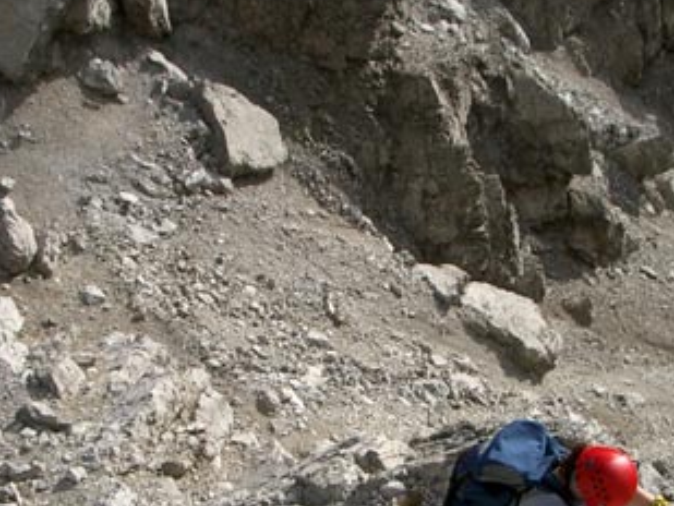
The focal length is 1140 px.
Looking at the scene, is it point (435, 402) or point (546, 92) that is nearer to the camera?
point (435, 402)

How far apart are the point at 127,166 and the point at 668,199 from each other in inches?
510

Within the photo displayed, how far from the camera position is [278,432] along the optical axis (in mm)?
13394

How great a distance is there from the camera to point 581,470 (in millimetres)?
5654

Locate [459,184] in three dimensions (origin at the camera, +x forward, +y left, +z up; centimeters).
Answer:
(1975, -209, 116)

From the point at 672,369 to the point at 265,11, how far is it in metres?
9.46

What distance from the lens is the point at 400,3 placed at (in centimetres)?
2080

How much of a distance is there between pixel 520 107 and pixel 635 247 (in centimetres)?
376

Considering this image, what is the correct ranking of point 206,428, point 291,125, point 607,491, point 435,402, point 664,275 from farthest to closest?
point 664,275 > point 291,125 > point 435,402 > point 206,428 > point 607,491

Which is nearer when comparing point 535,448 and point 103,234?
point 535,448

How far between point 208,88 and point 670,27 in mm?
13615

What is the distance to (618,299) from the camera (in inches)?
841

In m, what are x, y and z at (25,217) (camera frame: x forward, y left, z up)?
(15.06, 4.10, 0.47)

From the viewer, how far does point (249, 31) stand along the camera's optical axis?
752 inches

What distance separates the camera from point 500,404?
52.5 ft

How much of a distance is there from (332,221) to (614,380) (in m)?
5.48

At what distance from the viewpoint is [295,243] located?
55.2 ft

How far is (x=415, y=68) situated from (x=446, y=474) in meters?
11.7

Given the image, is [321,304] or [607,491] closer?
[607,491]

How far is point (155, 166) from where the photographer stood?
16.5 metres

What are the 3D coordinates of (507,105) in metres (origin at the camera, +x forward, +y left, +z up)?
(21.49, -3.15, 2.71)

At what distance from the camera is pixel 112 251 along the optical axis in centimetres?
1509

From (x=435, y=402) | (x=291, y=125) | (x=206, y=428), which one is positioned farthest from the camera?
(x=291, y=125)
